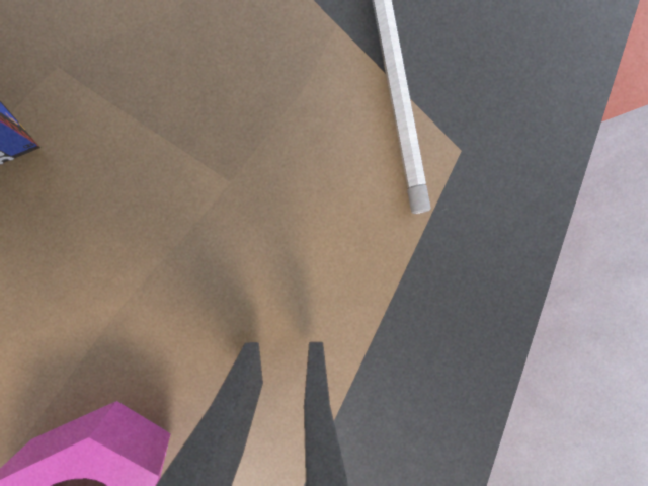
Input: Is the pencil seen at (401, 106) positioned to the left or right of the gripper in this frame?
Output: The pencil seen at (401, 106)? right.
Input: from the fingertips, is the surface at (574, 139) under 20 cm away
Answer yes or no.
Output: No.
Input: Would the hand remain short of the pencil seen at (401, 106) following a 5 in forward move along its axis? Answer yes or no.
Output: No.
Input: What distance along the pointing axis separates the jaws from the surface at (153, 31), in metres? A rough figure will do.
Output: The surface at (153, 31) is 0.04 m ahead.
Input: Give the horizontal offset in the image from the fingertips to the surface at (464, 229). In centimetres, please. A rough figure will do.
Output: It's 10 cm to the right.
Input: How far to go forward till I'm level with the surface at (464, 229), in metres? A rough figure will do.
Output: About 0.07 m, forward only.
